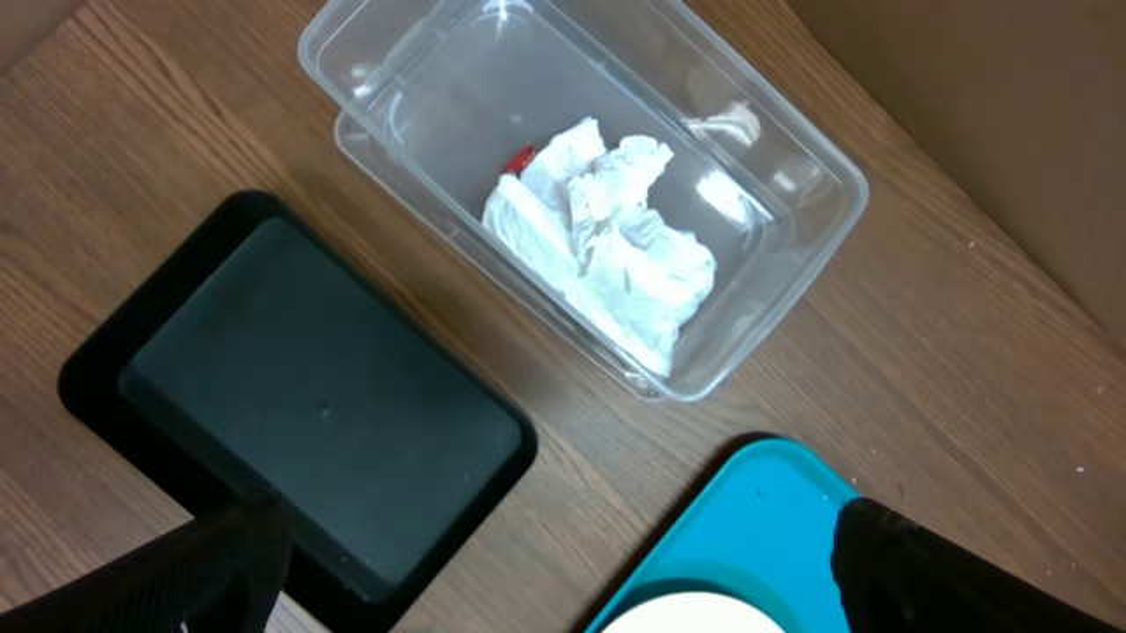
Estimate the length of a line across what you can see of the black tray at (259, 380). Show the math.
True size ≈ 28.4 cm
Edges: (146, 282), (453, 551)
Size in pixels = √((453 - 146)² + (551 - 282)²) = 408 px
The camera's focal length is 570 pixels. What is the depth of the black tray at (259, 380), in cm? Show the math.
Distance = focal length × true size / size in pixels = 570 × 28.4 / 408 = 39.7 cm
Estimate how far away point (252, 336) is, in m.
0.405
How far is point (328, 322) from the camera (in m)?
0.411
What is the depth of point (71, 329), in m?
0.394
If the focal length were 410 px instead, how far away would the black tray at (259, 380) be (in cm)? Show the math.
Distance = focal length × true size / size in pixels = 410 × 28.4 / 408 = 28.5 cm
